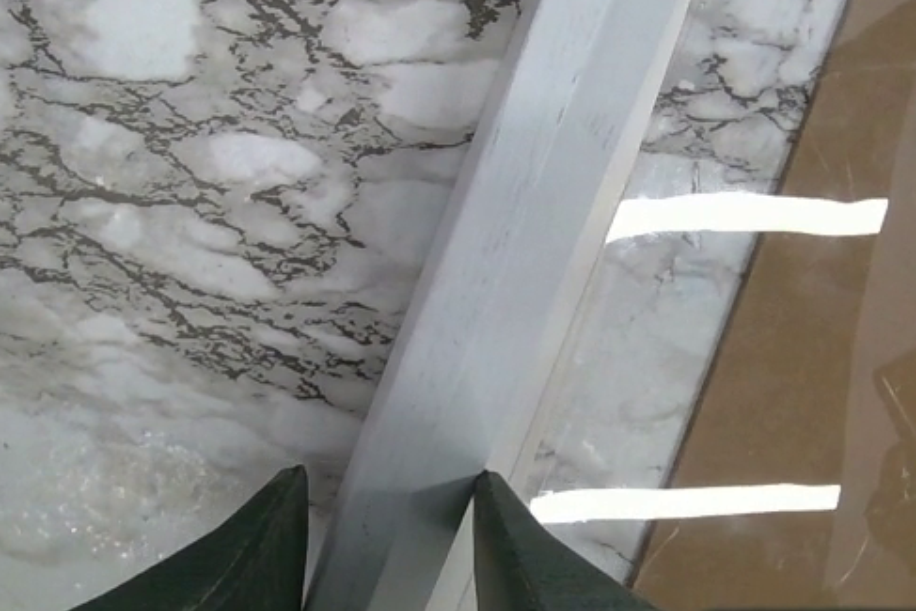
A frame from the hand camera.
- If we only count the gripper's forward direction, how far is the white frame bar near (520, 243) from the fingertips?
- The white frame bar near (520, 243): 3.0 cm.
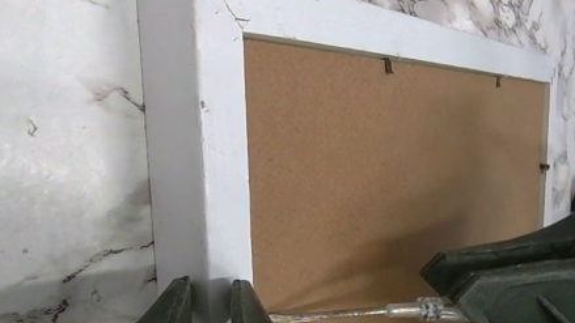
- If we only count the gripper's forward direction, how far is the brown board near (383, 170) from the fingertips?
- The brown board near (383, 170): 7.5 cm.
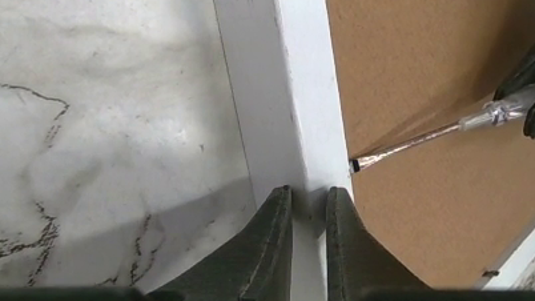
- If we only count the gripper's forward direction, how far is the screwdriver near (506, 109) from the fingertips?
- The screwdriver near (506, 109): 5.7 cm.
